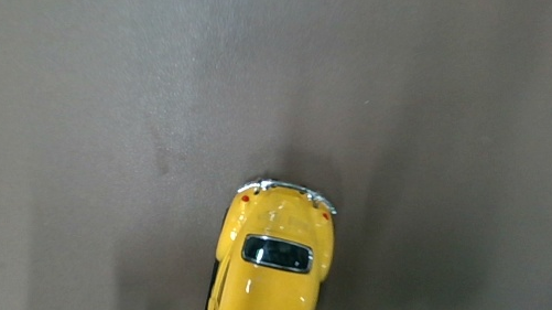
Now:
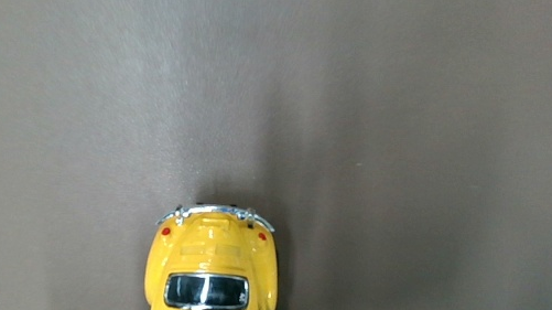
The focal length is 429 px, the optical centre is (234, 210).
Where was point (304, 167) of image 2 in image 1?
[309, 101]
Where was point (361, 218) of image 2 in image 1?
[363, 163]
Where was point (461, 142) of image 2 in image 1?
[478, 90]
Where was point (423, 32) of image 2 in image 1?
out of view
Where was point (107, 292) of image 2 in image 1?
[91, 216]
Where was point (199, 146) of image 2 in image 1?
[201, 68]
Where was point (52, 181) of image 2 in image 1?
[44, 92]
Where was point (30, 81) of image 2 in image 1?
out of view
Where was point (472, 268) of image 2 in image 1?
[474, 228]
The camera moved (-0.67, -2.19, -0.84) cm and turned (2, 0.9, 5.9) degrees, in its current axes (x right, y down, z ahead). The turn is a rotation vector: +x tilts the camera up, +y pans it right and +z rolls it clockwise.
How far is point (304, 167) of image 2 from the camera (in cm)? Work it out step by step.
In image 1: (309, 101)
Lens distortion: small
Corrected for the turn = (309, 101) rotated by (-2, -0.9, -5.9) degrees = (291, 110)
Shift in y = 110 - 167 = -57 px
Pixels from centre = 110 - 210 = -100 px
Depth = (focal length * move down - pixels from centre * move ahead) / shift = (429 * (-2.19) - (-100) * (-0.84)) / (-57) = (-939.51 - 84) / (-57) = -1023.51 / (-57) = 18.0 cm
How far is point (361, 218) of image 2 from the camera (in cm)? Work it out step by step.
In image 1: (363, 163)
Lens distortion: small
Corrected for the turn = (363, 163) rotated by (-2, -0.9, -5.9) degrees = (351, 166)
Shift in y = 166 - 218 = -52 px
Pixels from centre = 166 - 210 = -44 px
Depth = (focal length * move down - pixels from centre * move ahead) / shift = (429 * (-2.19) - (-44) * (-0.84)) / (-52) = (-939.51 - 36.96) / (-52) = -976.47 / (-52) = 18.8 cm
